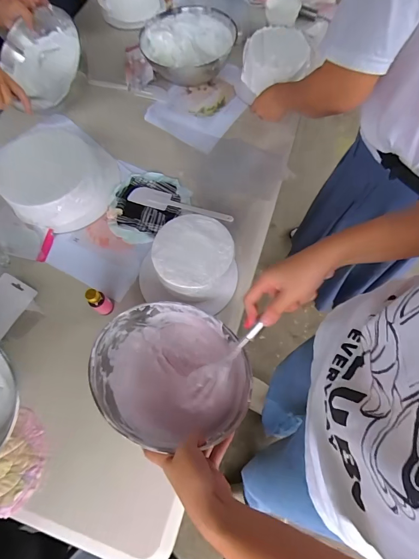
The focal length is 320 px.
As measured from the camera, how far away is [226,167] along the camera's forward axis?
0.73 metres

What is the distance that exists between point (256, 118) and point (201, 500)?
0.80 meters

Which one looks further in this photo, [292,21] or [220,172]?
[292,21]

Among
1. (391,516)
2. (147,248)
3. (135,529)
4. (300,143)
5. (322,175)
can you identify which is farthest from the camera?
(322,175)

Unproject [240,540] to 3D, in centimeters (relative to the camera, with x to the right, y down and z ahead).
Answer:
(3.0, 25.1, 30.9)

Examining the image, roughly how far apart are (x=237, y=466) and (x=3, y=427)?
866 millimetres

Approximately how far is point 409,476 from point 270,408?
0.84 meters

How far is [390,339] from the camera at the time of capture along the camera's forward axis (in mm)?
291

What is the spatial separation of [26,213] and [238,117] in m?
0.55

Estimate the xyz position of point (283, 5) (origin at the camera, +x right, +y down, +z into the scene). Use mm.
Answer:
(200, -737, 863)

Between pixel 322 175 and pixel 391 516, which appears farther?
pixel 322 175

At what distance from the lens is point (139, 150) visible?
29.74 inches

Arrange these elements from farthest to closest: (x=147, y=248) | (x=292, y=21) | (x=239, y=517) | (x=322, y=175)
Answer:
(x=322, y=175)
(x=292, y=21)
(x=147, y=248)
(x=239, y=517)

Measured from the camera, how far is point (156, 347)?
0.56 metres

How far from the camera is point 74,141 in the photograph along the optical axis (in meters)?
0.74

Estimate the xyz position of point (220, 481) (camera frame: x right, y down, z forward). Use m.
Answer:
(0.013, 0.238, 0.377)

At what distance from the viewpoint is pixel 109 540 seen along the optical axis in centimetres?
49.4

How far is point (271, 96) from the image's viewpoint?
67.6 cm

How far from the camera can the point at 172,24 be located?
834 millimetres

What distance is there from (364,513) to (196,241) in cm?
44.2

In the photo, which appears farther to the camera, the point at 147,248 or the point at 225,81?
the point at 225,81

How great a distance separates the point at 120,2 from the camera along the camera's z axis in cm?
91.7

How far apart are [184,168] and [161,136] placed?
116 mm
